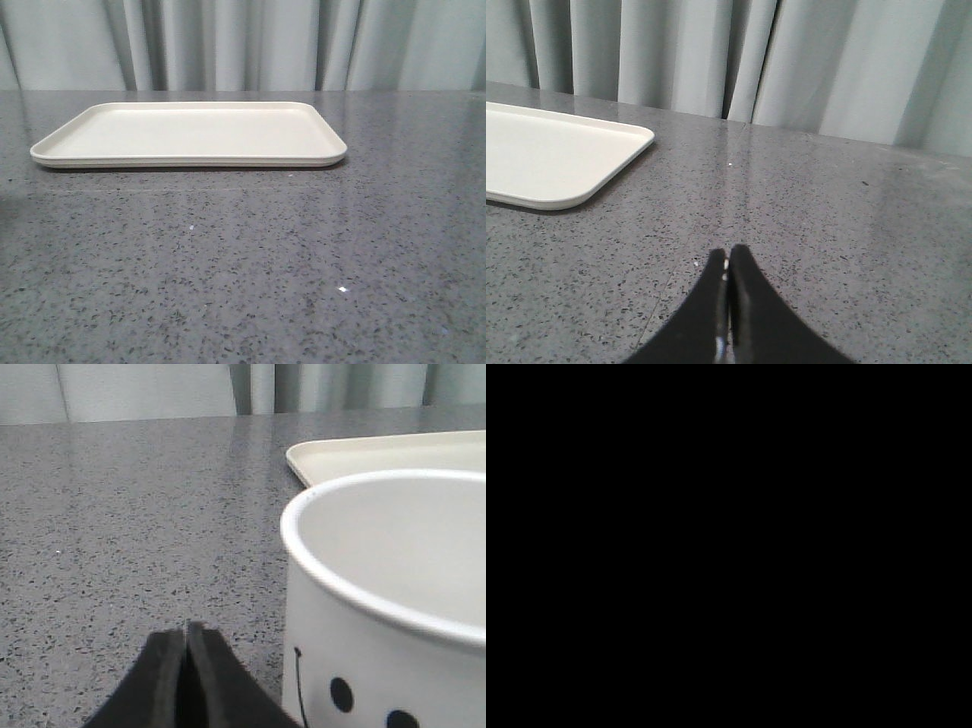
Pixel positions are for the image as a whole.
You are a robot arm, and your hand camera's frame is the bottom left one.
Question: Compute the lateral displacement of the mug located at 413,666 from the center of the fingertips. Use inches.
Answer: 1.8 right

